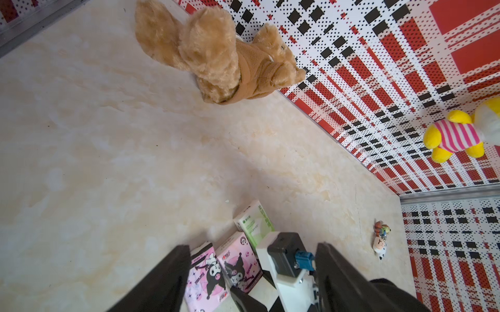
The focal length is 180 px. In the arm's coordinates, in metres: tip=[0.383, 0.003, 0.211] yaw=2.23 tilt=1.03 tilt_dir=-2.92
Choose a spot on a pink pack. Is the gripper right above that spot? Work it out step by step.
Pink pack: pixel (207, 290)
Where the gripper would land: (170, 243)
Offset right in the picture ~ 0.050 m
Offset up in the picture ~ -0.054 m
Picture right, in the arm's axes = (cos(yaw), sin(yaw)) = (cos(2.23), sin(2.23)) = (-0.612, 0.790)
Picture up, in the arm's axes = (-sin(yaw), cos(yaw)) = (-0.790, -0.612)
Move = offset right * picture right + offset up * picture up = 0.050 * (-0.612, 0.790) + (-0.054) * (-0.790, -0.612) = (0.012, 0.073) m
Target = tip + move = (0.383, 0.003) + (0.012, 0.073) = (0.395, 0.076) m
Distance to move = sqrt(0.012**2 + 0.073**2) = 0.074 m
Lined up (within 0.02 m)? 0.074 >= 0.02, so no
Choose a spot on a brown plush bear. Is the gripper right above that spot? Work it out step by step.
Brown plush bear: pixel (240, 70)
Where the gripper would land: (170, 243)
Offset right in the picture ~ 0.042 m
Offset up in the picture ~ 0.233 m
Picture right, in the arm's axes = (cos(yaw), sin(yaw)) = (cos(2.23), sin(2.23)) = (-0.612, 0.790)
Picture up, in the arm's axes = (-sin(yaw), cos(yaw)) = (-0.790, -0.612)
Move = offset right * picture right + offset up * picture up = 0.042 * (-0.612, 0.790) + 0.233 * (-0.790, -0.612) = (-0.210, -0.109) m
Target = tip + move = (0.383, 0.003) + (-0.210, -0.109) = (0.173, -0.106) m
Distance to move = sqrt((-0.210)**2 + (-0.109)**2) = 0.237 m
Lined up (within 0.02 m)? 0.237 >= 0.02, so no
